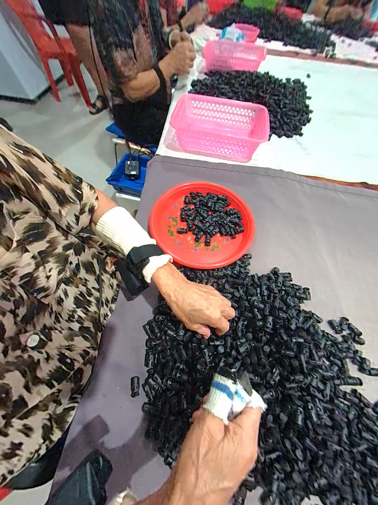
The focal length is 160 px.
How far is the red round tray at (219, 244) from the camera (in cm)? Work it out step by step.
Endpoints: (148, 224), (254, 224)
True size ~ 27.5 cm
Apparent size = 254 - 148 = 106 px
Depth = focal length * true size / apparent size = 160 * 27.5 / 106 = 41.5 cm
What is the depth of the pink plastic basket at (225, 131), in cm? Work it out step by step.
Endpoints: (169, 120), (268, 137)
True size ~ 34.9 cm
Apparent size = sqrt((268 - 169)**2 + (137 - 120)**2) = 100 px
Depth = focal length * true size / apparent size = 160 * 34.9 / 100 = 55.8 cm
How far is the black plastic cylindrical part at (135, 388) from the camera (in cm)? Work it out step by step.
Endpoints: (135, 376), (135, 397)
True size ~ 3.8 cm
Apparent size = 397 - 376 = 21 px
Depth = focal length * true size / apparent size = 160 * 3.8 / 21 = 29.0 cm
